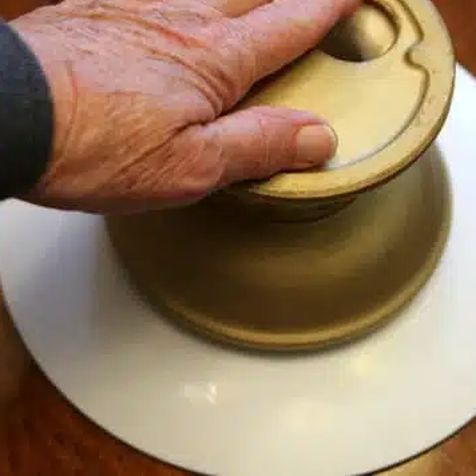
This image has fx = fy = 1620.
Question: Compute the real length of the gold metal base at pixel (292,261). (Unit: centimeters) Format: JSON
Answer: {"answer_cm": 12.8}

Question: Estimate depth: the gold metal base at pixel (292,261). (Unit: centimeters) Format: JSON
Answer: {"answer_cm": 65.7}

